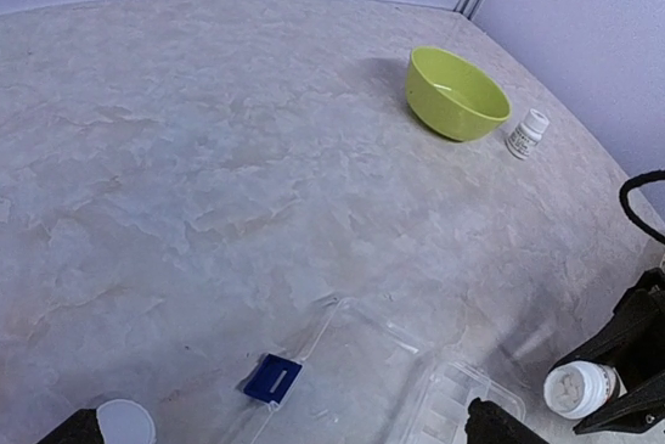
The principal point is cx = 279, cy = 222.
How is the small white bottle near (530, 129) positioned relative to the gripper's fingertips? Answer with x, y, z in centimetres, where the camera axes are x right, y down, z forward.
(26.0, -14.7, 29.5)

